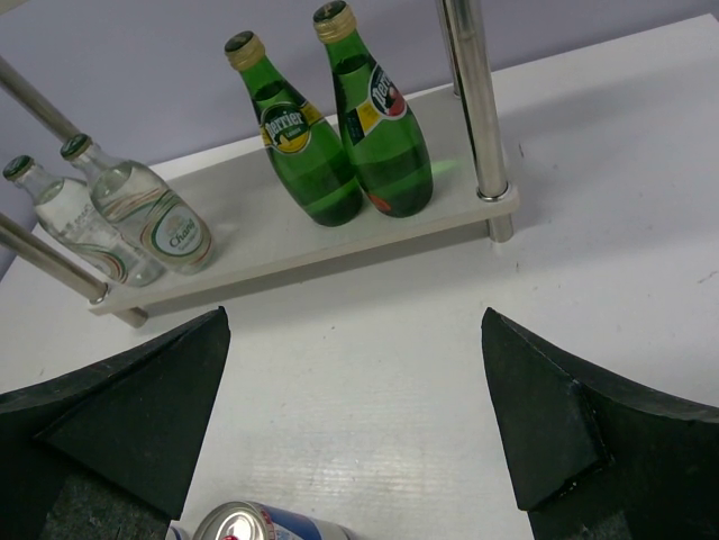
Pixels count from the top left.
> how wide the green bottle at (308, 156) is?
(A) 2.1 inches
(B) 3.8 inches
A
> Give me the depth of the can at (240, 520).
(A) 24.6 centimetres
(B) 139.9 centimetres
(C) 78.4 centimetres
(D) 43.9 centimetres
A
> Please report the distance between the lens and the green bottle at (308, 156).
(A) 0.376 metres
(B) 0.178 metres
A
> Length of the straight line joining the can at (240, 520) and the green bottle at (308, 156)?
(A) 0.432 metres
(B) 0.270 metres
B
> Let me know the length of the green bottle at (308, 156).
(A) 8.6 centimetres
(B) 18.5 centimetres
B
